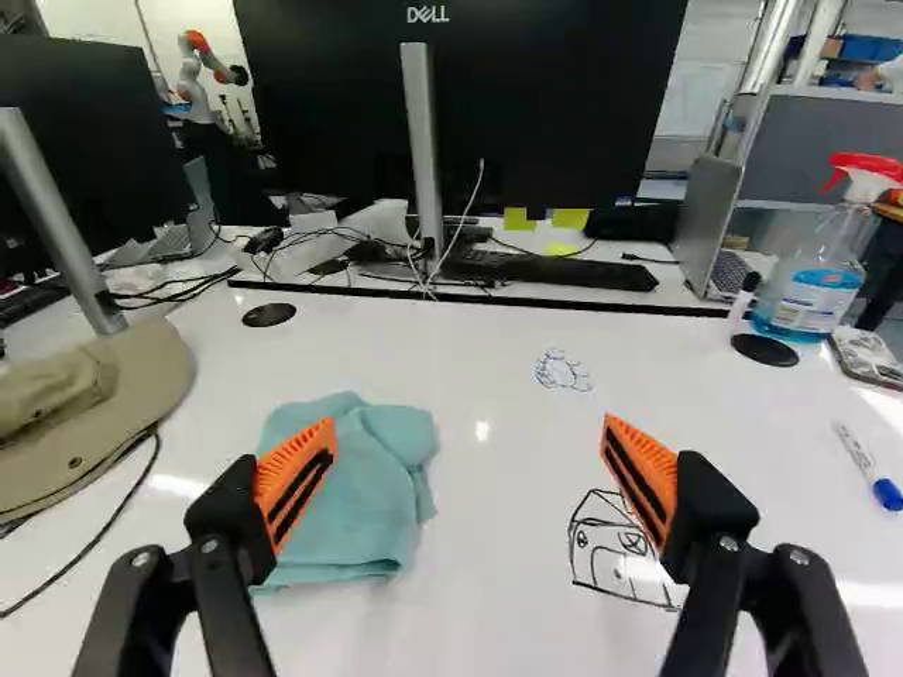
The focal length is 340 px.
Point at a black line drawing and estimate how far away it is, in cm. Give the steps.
Location: (556, 373)
Opposite edges: (535, 367), (584, 371)
Size in pixels = sqrt((584 - 535)**2 + (371 - 367)**2) = 49 px
True size ~ 6.9 cm
Depth = focal length * true size / size in pixels = 340 * 6.9 / 49 = 47.9 cm
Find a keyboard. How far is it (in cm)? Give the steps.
Location: (477, 264)
Opposite edges: (446, 261), (654, 279)
Size in pixels = sqrt((654 - 446)**2 + (279 - 261)**2) = 209 px
True size ~ 42.4 cm
Depth = focal length * true size / size in pixels = 340 * 42.4 / 209 = 69.0 cm
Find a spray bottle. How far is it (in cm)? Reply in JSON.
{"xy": [813, 285], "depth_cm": 48.3}
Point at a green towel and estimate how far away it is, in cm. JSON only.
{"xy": [359, 528], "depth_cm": 26.4}
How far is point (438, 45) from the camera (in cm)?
44.4
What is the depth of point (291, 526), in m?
0.140
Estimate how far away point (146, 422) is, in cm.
38.0
